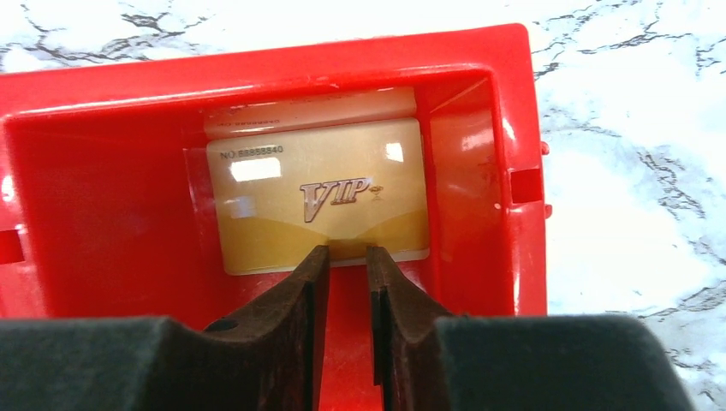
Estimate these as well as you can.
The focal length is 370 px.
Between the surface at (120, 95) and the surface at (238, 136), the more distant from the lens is the surface at (238, 136).
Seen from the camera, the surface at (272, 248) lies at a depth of 15 centimetres.
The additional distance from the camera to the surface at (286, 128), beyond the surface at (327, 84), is 7 centimetres.
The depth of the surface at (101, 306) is 9 centimetres.
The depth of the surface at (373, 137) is 15 centimetres.
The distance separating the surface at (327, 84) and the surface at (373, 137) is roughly 7 centimetres.
